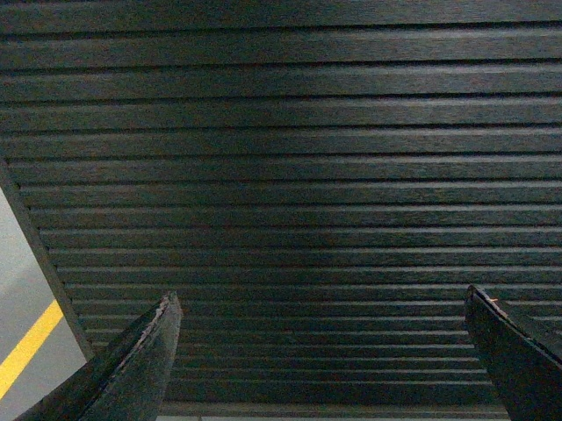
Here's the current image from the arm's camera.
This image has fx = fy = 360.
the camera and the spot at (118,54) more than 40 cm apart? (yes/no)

no

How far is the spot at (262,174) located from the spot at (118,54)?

roughly 13.7 cm

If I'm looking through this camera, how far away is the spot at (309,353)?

roughly 40.1 cm

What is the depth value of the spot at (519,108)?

roughly 26.6 cm

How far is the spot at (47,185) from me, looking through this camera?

roughly 31.2 cm

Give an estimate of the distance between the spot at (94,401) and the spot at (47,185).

roughly 31.2 cm

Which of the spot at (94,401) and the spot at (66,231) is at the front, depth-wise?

the spot at (94,401)

